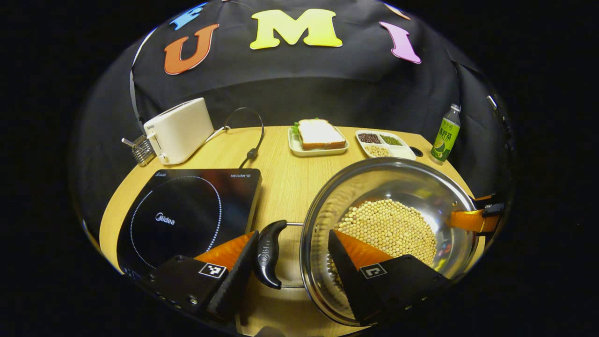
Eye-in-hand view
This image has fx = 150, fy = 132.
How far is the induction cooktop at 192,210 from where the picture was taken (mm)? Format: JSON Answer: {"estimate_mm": 156}
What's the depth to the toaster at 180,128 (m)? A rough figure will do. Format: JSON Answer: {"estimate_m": 0.28}
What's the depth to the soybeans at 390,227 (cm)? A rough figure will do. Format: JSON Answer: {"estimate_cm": 16}
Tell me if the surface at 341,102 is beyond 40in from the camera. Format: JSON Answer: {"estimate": false}
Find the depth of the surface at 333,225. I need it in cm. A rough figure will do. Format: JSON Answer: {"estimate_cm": 17}
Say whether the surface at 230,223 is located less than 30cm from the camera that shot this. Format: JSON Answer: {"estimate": true}
